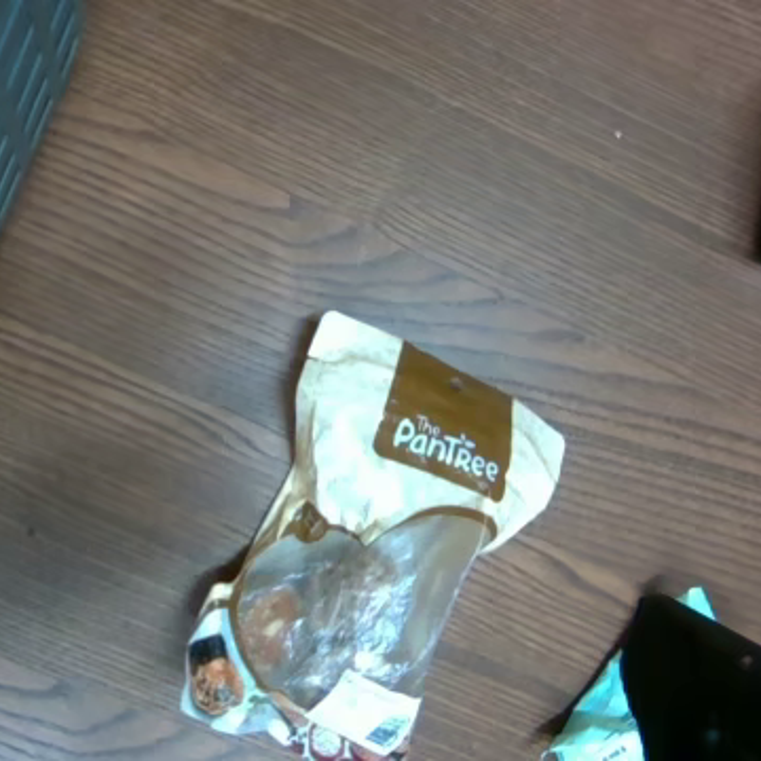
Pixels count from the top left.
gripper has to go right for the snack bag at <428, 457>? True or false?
true
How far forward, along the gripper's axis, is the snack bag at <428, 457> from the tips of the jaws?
211 mm
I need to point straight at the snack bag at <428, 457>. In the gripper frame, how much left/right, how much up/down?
right 66 mm and down 106 mm
